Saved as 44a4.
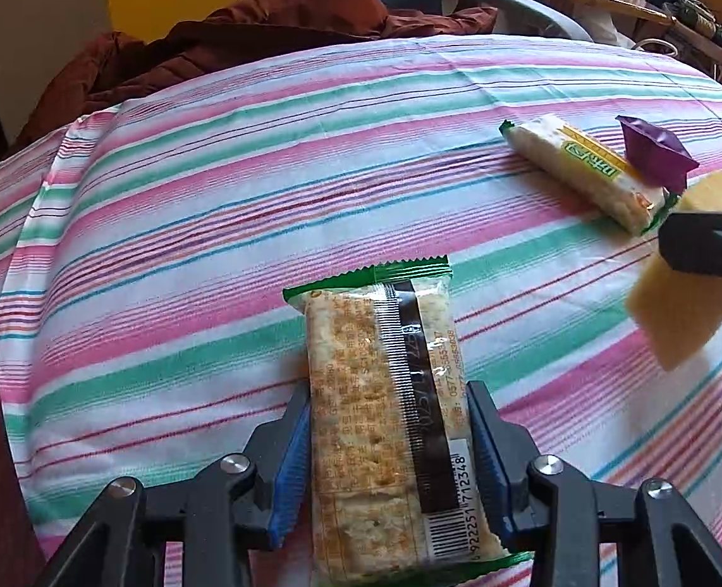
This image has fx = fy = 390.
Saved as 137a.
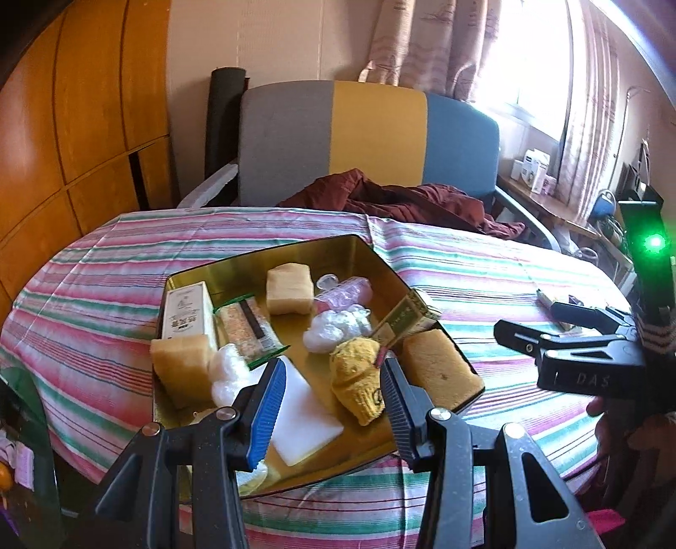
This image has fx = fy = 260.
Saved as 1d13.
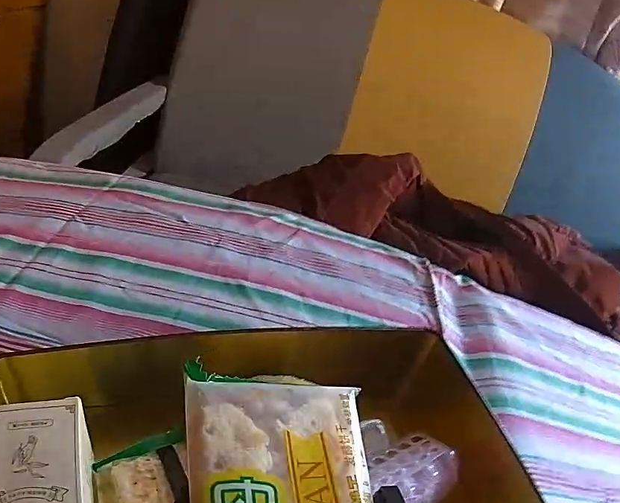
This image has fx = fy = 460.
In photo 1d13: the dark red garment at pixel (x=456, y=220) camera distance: 59.5 centimeters
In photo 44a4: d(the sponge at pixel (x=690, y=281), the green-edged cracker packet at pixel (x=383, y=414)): 10.3 centimeters
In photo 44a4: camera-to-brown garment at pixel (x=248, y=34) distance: 35.8 centimeters
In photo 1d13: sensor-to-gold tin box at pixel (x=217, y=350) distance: 24.7 centimeters
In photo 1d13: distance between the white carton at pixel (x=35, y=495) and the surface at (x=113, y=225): 29.7 centimeters
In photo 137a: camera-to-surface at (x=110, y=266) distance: 38.5 centimeters
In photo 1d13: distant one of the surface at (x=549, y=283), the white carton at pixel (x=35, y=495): the surface at (x=549, y=283)
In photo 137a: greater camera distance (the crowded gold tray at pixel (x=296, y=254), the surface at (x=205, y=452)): the crowded gold tray at pixel (x=296, y=254)
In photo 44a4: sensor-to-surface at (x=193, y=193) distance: 19.5 centimeters
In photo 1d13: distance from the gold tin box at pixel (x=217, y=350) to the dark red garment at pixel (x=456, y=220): 43.8 centimeters
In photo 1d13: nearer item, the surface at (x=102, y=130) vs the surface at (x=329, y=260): the surface at (x=329, y=260)
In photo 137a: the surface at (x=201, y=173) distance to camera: 116.5 centimeters
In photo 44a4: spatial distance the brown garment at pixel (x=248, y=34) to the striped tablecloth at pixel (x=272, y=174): 28.9 centimeters
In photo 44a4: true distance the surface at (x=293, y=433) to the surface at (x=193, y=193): 15.6 centimeters
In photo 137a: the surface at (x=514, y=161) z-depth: 108.7 centimeters
